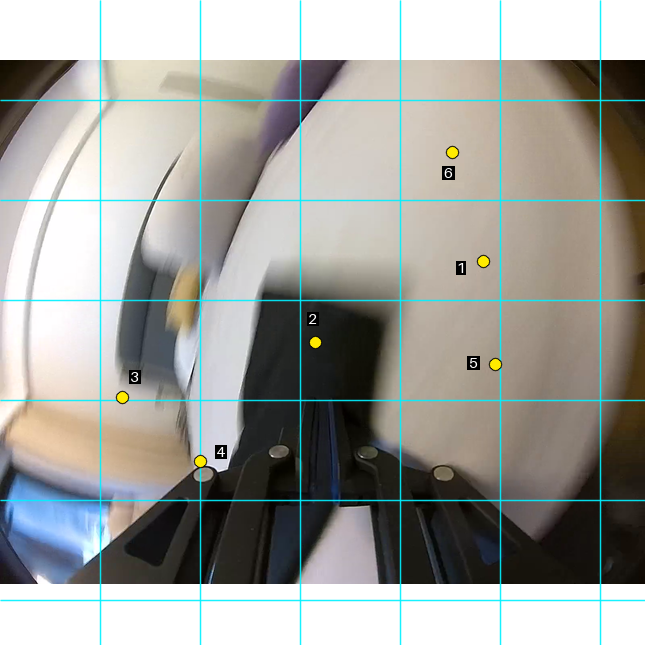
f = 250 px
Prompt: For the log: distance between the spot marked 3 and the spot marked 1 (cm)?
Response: 237.6 cm

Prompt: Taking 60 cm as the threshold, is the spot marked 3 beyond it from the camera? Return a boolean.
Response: true

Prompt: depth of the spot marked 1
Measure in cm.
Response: 8.0 cm

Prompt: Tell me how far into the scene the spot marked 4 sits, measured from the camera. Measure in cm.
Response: 64.4 cm

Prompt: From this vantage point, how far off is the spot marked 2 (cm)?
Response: 16.2 cm

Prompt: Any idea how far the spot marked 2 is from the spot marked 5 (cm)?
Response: 11.2 cm

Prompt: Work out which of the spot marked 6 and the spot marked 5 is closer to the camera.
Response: the spot marked 5

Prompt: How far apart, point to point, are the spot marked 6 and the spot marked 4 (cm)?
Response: 86.2 cm

